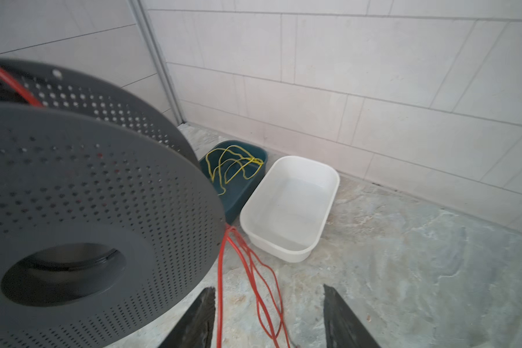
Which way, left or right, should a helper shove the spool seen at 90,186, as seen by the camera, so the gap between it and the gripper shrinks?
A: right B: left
A
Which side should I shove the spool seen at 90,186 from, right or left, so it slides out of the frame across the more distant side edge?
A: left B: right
A
